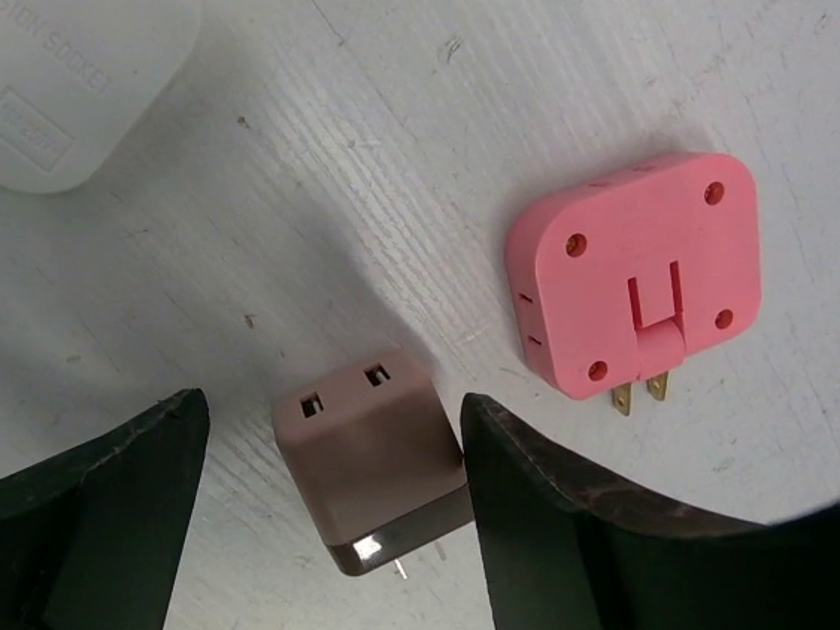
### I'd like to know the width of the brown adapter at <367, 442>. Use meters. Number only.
0.039

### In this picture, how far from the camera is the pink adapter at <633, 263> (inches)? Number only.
5.9

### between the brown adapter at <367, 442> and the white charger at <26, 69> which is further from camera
brown adapter

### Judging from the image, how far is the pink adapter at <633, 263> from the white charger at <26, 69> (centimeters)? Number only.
14.2

